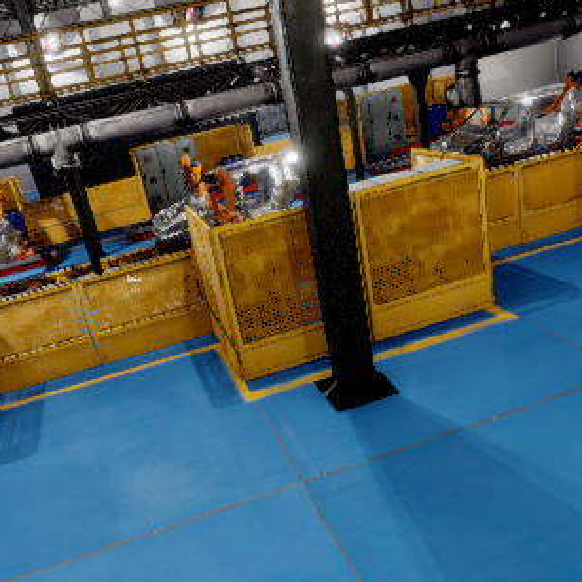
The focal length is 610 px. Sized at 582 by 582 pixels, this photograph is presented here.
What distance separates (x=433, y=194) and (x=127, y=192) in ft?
44.5

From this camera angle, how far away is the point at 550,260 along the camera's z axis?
10.8 meters

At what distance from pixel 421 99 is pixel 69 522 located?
11660mm

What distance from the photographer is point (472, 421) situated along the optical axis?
271 inches

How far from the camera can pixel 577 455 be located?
6137 millimetres

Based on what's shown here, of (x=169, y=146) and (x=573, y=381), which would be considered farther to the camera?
(x=169, y=146)

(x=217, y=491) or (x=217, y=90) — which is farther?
(x=217, y=90)

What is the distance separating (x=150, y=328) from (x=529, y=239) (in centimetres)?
725

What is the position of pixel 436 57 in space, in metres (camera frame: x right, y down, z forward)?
(3.06, -5.01, 13.40)

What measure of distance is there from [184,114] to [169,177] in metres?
9.69

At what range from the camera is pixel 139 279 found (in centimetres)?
972

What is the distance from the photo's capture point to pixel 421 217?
8.76 meters

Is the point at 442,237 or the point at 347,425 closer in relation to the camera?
the point at 347,425

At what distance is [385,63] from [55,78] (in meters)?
25.5

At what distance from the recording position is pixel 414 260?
351 inches

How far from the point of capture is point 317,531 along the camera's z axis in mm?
5668

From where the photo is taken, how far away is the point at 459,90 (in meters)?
14.1

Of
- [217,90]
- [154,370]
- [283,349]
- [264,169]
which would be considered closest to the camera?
[283,349]

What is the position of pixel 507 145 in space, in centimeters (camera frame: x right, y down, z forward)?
(622, -428, 1848)

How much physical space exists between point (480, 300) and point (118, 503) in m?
6.00

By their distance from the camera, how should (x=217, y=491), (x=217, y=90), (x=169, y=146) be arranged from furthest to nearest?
(x=169, y=146) → (x=217, y=90) → (x=217, y=491)

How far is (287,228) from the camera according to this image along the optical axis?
816cm

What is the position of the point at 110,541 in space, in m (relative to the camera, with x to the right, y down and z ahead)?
(-1.83, 2.51, 5.93)
